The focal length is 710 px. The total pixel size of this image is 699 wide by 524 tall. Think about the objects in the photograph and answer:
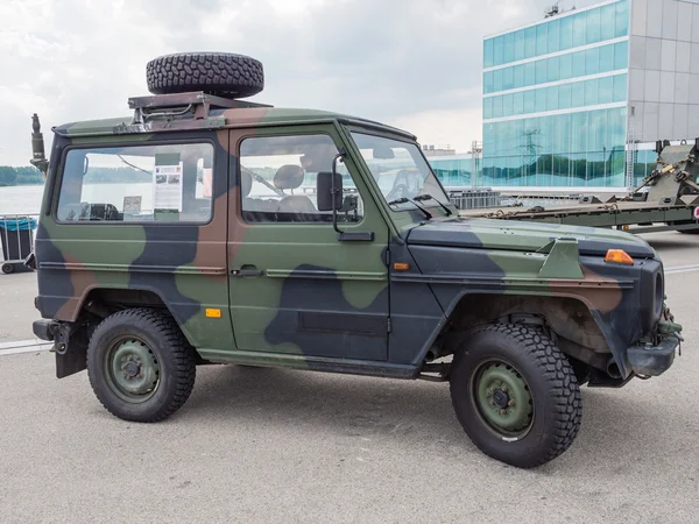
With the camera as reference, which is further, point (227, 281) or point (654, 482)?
point (227, 281)

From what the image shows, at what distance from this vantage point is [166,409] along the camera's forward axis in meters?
4.90

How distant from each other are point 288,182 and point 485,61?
1999 inches

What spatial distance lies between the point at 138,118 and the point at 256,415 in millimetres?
2285

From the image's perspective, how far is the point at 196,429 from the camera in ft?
16.0

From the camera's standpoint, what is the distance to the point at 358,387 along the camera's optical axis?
576cm

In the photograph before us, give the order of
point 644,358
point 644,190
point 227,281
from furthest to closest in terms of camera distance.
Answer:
point 644,190 → point 227,281 → point 644,358

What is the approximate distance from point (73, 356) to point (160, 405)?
0.98 meters

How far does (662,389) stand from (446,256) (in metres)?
2.56

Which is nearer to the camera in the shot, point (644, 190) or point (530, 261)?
point (530, 261)

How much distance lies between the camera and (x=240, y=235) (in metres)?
4.63

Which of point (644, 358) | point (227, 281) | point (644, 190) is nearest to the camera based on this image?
point (644, 358)

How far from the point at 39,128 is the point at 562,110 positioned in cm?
4235

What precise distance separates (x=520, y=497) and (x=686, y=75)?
154 feet

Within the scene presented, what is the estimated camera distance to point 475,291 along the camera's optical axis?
4.12 m

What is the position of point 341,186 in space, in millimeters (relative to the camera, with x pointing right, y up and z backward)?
(-46, 455, -4270)

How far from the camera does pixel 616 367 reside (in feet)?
13.8

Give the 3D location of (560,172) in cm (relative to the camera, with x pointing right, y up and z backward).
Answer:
(1376, 580, -4591)

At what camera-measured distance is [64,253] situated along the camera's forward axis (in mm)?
5113

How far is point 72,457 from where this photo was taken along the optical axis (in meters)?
4.42

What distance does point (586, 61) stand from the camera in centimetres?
4388

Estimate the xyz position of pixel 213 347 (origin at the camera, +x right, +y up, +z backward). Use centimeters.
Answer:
(-93, -59, -484)

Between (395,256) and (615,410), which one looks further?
(615,410)
